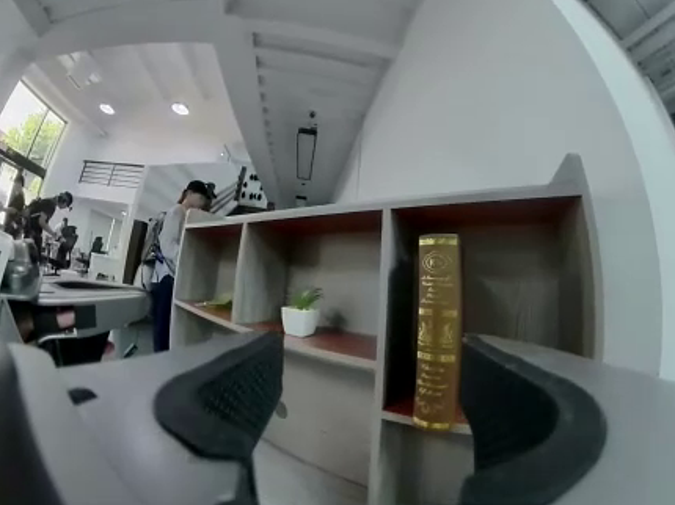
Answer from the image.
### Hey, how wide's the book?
4.6 centimeters, roughly.

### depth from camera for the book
Maybe 23.9 centimeters.

